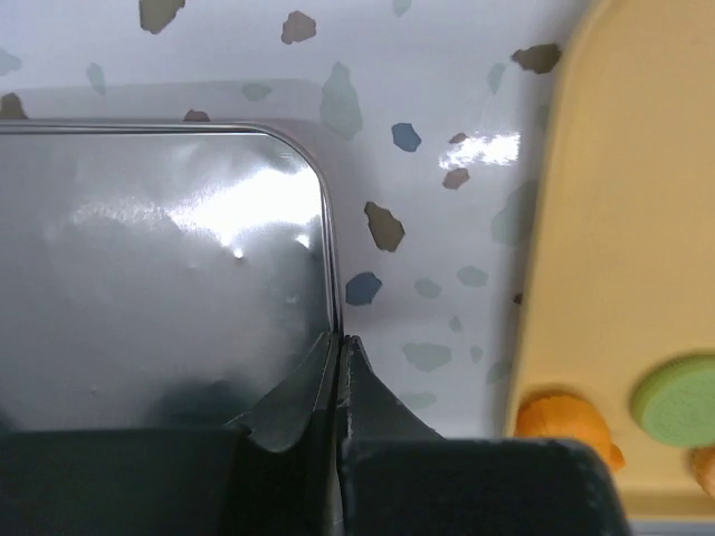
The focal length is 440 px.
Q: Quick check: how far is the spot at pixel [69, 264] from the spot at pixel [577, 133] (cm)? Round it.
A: Roughly 18 cm
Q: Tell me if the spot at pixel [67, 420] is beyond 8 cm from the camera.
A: Yes
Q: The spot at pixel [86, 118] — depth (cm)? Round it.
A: Roughly 13 cm
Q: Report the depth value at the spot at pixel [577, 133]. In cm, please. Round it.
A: Roughly 13 cm
